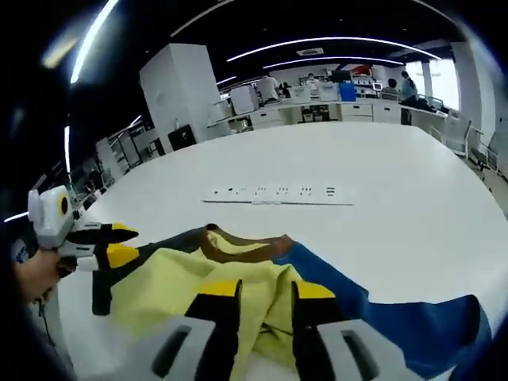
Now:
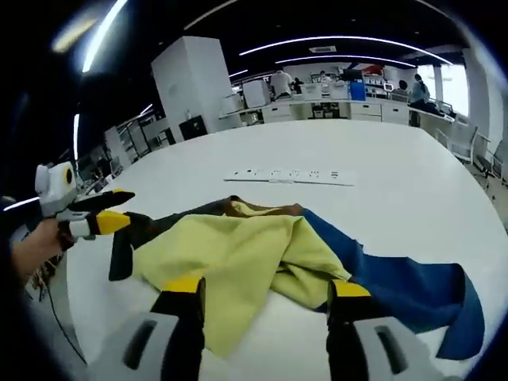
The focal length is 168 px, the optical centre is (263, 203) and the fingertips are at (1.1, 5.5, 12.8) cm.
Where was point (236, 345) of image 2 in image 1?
out of view
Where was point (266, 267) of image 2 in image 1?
[246, 328]
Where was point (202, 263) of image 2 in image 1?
[175, 313]
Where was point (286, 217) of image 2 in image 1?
[270, 266]
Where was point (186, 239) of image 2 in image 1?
[157, 280]
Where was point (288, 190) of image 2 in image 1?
[275, 212]
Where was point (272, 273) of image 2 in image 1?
[254, 336]
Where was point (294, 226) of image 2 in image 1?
[278, 279]
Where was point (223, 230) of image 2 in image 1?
[196, 272]
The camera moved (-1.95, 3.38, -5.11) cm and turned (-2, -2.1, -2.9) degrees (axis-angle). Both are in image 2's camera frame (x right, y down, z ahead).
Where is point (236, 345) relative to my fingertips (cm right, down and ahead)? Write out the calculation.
Match in image 1: out of view, so can't triangulate
Depth by eye ≈ 11.7 cm
Right of the camera ≈ -2.6 cm
Down from the camera ≈ 13.7 cm
Offset = (right, down, depth) - fingertips = (-2.6, 13.7, 11.7) - (1.1, 5.5, 12.8) = (-3.7, 8.2, -1.1) cm
If I closed now, would that point be between the fingertips? no
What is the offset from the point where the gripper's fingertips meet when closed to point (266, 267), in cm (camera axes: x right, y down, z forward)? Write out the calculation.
Match in image 1: (246, 328)
Lens distortion: too large to triangulate
Depth by eye ≈ 16.7 cm
Right of the camera ≈ 0.3 cm
Down from the camera ≈ 6.7 cm
Offset = (right, down, depth) - fingertips = (0.3, 6.7, 16.7) - (1.1, 5.5, 12.8) = (-0.8, 1.2, 3.9) cm
If I closed now, would that point be between the fingertips? no
